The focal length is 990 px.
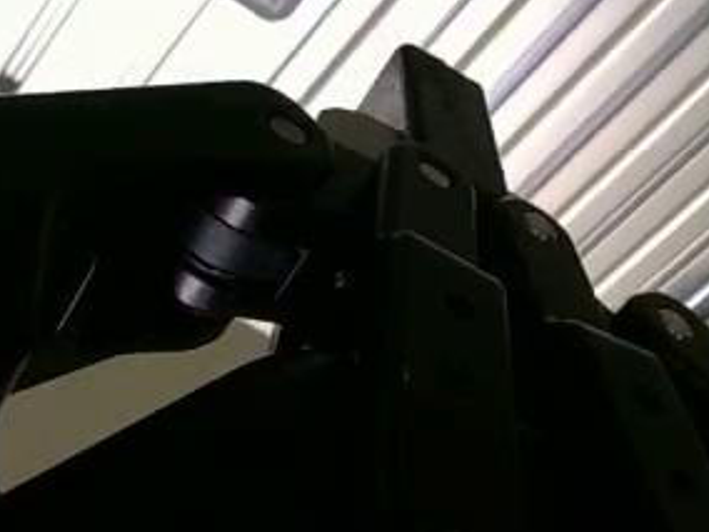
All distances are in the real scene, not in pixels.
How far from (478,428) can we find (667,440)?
20mm

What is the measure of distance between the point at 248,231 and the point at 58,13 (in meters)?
0.299

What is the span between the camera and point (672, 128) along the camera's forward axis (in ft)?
1.306

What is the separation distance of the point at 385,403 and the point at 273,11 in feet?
0.999

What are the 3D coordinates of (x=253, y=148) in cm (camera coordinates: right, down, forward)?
(-1.1, -1.3, 10.5)

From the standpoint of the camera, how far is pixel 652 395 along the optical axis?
0.094m

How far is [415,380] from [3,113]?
0.046 metres

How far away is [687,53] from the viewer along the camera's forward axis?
1.241ft

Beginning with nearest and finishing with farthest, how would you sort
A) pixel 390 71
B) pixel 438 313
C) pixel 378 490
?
pixel 378 490 → pixel 438 313 → pixel 390 71

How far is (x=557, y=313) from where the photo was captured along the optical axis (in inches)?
4.25

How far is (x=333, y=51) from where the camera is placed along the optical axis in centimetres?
37.9

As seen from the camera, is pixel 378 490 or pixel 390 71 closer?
pixel 378 490

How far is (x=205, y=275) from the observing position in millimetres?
106

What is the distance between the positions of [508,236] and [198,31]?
280 millimetres

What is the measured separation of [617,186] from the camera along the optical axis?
415 mm

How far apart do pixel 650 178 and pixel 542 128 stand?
54mm

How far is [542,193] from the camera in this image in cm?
41.7

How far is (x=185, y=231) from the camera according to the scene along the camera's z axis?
104 millimetres

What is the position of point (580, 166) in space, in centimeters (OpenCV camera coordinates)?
(9.5, -4.2, 41.0)

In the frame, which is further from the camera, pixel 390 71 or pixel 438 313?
pixel 390 71

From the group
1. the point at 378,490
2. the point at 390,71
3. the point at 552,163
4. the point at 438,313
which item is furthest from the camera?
the point at 552,163

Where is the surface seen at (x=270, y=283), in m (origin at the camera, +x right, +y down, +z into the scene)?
(-0.009, 0.002, 0.109)
